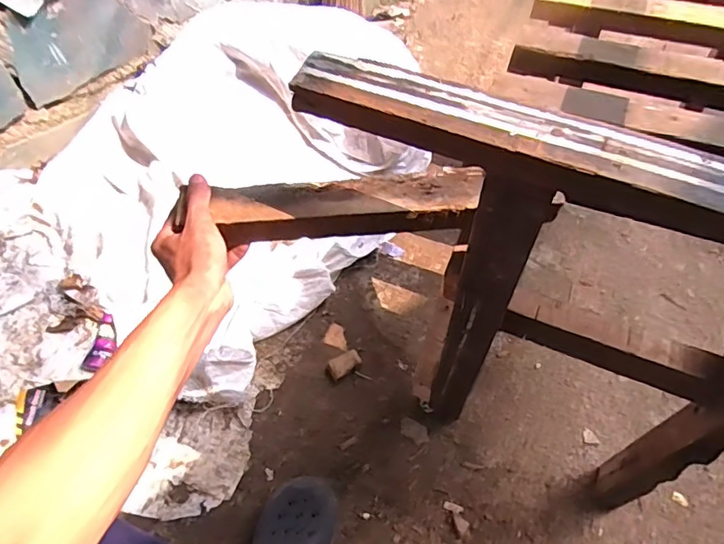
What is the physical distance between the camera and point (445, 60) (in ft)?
4.683

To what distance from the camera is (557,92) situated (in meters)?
0.659

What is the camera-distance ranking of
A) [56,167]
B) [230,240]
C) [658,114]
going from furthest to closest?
1. [56,167]
2. [658,114]
3. [230,240]

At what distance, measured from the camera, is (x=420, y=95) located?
1.388 ft

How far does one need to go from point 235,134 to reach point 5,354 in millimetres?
638

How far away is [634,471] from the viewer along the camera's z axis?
0.704m

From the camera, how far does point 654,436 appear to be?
675 mm

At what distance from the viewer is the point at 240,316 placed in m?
0.922

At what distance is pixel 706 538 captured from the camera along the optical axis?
761mm

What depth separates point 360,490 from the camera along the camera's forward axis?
82.4cm

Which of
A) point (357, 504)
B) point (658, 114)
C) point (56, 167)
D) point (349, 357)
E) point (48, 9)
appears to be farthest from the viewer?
point (56, 167)

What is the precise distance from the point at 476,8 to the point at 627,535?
1.401 m

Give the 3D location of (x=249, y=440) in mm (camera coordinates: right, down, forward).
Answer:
(-188, 283, 860)

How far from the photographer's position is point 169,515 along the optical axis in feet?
2.663

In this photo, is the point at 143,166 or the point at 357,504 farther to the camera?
the point at 143,166

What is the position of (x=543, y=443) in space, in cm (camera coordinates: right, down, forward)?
(29.7, 28.2, 85.3)

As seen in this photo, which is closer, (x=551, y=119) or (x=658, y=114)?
(x=551, y=119)

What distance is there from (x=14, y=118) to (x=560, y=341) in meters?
1.169

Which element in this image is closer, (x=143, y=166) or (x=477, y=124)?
(x=477, y=124)

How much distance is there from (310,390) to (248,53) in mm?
758

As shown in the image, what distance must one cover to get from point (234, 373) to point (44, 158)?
0.713 m

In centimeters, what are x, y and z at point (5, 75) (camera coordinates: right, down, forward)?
(-71.9, -39.5, 105.4)

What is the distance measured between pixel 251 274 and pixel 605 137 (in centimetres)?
68.4
